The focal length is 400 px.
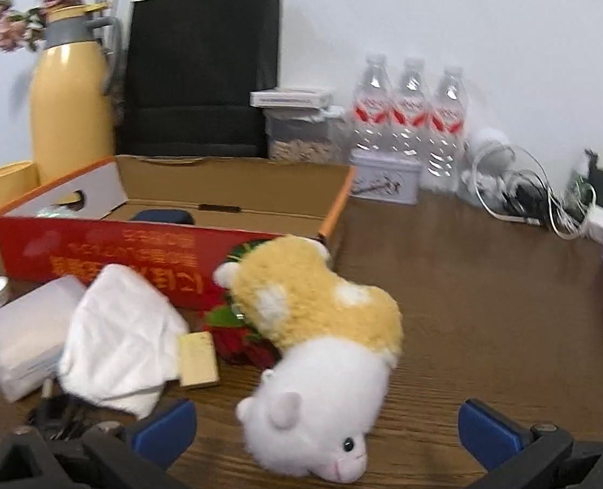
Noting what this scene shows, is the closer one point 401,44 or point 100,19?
point 100,19

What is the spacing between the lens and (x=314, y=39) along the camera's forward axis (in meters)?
0.65

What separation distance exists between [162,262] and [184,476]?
0.529 ft

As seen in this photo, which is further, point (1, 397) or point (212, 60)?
point (212, 60)

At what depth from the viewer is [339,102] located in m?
0.68

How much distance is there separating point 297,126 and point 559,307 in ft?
1.40

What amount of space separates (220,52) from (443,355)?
0.54 m

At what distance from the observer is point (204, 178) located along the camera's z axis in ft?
1.64

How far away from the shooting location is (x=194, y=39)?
577 millimetres

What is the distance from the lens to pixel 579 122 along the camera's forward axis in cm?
59.1

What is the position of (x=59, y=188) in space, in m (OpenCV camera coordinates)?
(-0.282, -0.076, 0.408)

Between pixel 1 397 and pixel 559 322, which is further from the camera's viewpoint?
pixel 559 322

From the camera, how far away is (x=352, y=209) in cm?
54.1

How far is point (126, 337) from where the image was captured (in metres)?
0.22

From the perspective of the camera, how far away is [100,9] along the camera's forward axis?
48.9cm

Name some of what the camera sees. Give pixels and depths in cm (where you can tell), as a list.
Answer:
- open red box (124, 256): 29.0 cm
- dark blue case (163, 215)

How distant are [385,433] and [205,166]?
15.53 inches

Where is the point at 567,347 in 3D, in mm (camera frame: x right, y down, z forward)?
(220, 78, 273)
